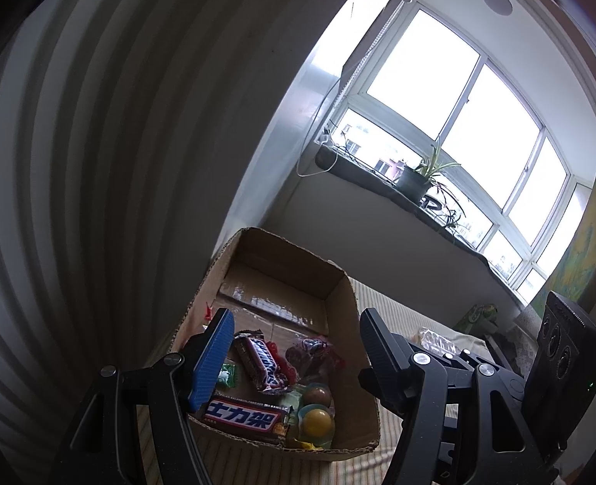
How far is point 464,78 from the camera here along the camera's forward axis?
108.5 cm

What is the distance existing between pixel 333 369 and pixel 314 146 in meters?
0.707

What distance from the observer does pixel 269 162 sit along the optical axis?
30.6 centimetres

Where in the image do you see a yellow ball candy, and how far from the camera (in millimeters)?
(317,422), 161 millimeters

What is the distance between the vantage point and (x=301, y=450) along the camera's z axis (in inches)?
4.27

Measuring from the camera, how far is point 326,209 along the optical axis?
847mm

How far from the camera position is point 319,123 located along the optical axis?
2.311 ft

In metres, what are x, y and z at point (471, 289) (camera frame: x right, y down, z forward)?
(0.837, 0.221, 0.910)

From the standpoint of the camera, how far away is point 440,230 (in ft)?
2.693

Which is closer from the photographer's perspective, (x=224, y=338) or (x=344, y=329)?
(x=224, y=338)

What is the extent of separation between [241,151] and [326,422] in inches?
9.50

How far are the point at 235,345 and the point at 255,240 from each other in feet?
0.505

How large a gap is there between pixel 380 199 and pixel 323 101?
0.453 metres

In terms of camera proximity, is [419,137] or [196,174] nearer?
[196,174]

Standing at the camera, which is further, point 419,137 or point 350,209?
point 419,137

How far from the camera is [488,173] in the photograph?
1.363m

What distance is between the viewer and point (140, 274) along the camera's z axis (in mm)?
256

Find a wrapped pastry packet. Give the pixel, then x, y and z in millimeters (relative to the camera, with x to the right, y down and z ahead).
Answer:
(435, 338), at (255, 176, 360)

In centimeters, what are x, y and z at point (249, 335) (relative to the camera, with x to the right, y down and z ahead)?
(-4.9, 9.4, 22.5)

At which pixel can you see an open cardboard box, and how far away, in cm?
[336,279], 34.5 cm
